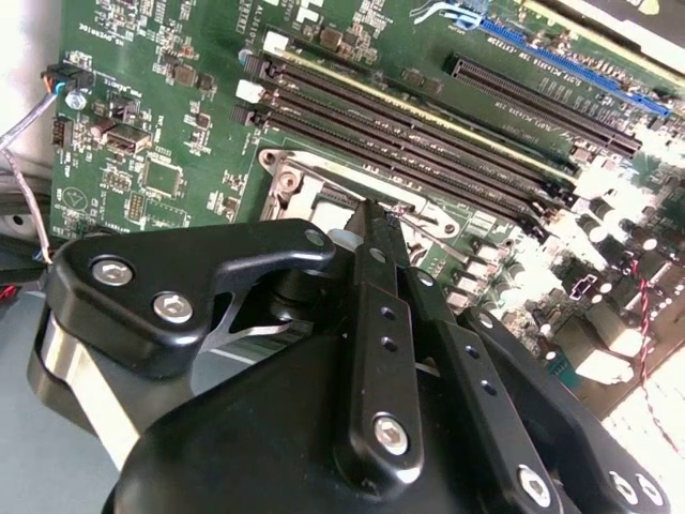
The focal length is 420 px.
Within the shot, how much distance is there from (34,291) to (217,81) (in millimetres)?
160

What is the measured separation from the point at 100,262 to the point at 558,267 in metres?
0.216

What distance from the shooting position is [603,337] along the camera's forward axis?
0.218m

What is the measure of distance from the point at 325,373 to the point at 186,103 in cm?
15.4

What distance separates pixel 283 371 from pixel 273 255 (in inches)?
1.26

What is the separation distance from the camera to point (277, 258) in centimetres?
9.9

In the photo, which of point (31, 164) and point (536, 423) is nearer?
point (536, 423)

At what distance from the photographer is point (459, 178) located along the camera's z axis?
0.198 m

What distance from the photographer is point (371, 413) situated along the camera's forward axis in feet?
0.213

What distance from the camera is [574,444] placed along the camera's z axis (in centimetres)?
8.8

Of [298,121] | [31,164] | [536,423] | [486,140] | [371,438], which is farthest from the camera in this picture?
[31,164]

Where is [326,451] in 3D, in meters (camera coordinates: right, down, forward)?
(-0.002, 0.030, 0.064)

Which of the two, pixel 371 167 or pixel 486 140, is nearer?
pixel 486 140

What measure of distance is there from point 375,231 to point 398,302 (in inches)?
1.72

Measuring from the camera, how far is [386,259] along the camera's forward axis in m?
0.122

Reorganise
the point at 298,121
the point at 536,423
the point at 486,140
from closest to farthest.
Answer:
the point at 536,423, the point at 486,140, the point at 298,121

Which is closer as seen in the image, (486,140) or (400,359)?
(400,359)

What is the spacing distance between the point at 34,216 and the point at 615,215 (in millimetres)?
272

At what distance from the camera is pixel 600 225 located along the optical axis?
0.664 ft

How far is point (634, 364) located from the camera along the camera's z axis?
0.216 meters

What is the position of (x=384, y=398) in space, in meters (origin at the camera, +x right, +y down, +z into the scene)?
(0.007, 0.024, 0.069)

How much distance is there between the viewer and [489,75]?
16.7 cm

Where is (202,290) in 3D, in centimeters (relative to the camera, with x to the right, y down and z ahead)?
(-2.5, 0.7, 7.8)
